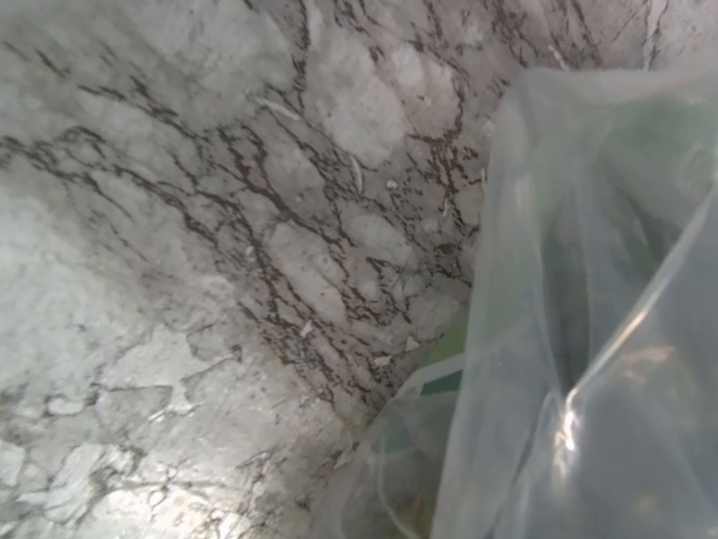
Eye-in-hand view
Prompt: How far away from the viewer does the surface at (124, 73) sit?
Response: 127mm

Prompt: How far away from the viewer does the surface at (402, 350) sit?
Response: 150mm

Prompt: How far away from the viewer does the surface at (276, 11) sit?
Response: 129mm

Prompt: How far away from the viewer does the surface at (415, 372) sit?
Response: 149mm

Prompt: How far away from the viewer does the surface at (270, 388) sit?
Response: 145mm

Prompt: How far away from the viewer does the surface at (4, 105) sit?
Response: 125mm

